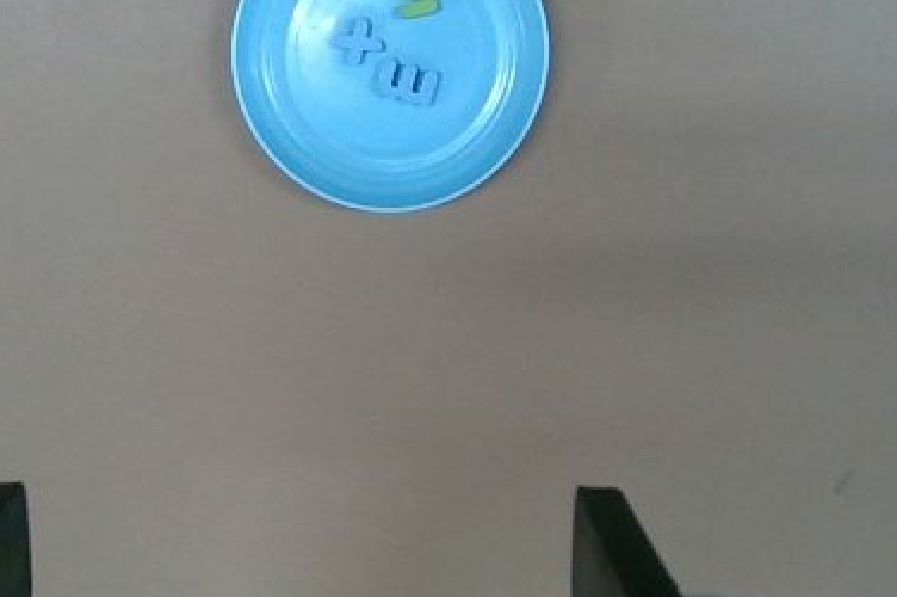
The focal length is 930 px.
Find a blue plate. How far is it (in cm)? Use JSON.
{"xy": [390, 22], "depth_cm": 59.6}
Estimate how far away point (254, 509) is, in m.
0.659
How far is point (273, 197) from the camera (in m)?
0.622
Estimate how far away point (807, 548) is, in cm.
65.7
